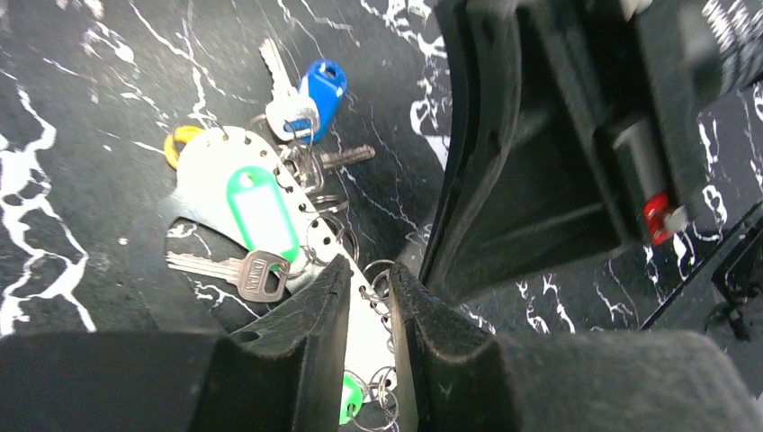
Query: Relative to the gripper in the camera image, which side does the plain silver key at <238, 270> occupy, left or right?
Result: Left
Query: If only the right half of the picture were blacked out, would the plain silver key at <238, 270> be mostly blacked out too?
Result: No
